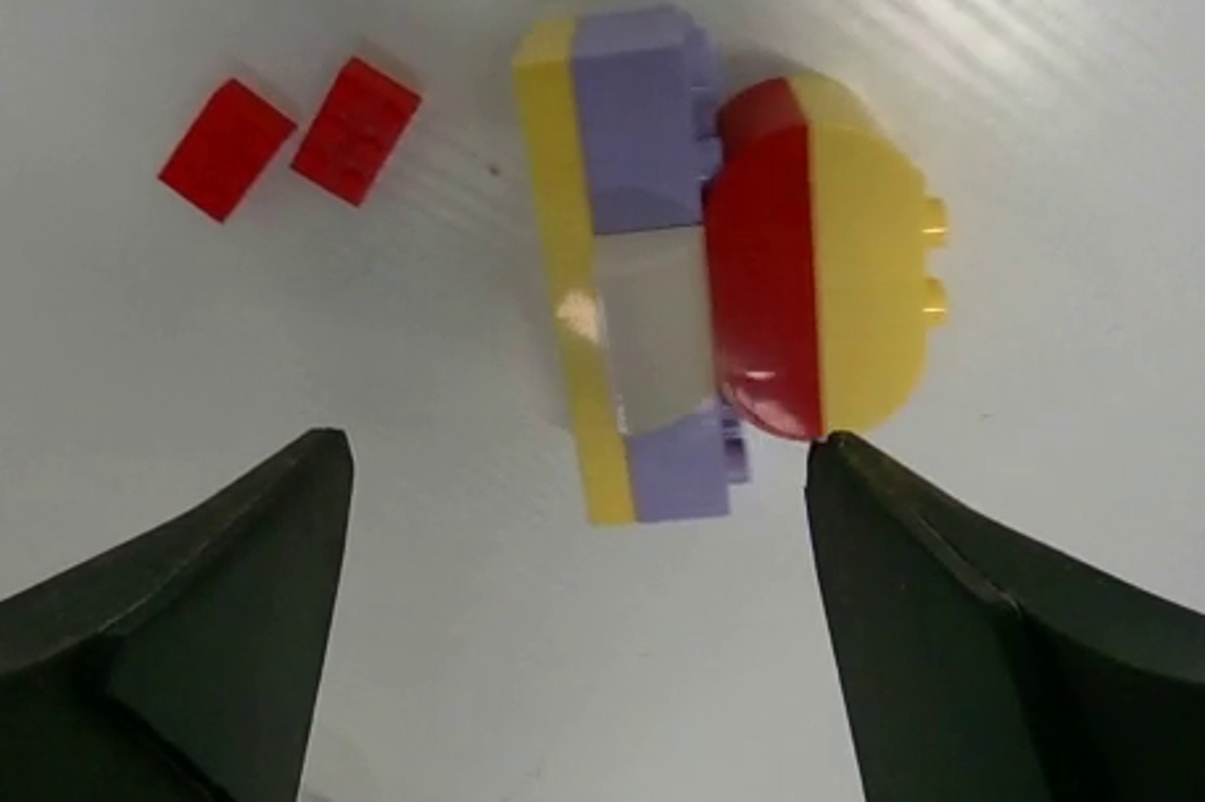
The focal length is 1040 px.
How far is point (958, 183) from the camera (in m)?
0.208
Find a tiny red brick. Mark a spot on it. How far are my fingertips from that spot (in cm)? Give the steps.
Where the fingertips would meet: pixel (574, 451), depth ≈ 14.9 cm
Tiny red brick: pixel (238, 130), depth ≈ 20.1 cm
Ahead = object depth - fingertip depth = 20.1 - 14.9 = 5.2 cm
Right of the fingertips ≈ -6.6 cm
Down from the fingertips ≈ -5.4 cm
Total distance = √(ahead² + right² + down²) = √(5.2² + (-6.6)² + (-5.4)²) = 10.0 cm
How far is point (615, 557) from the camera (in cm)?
25.3
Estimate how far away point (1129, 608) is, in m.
0.083
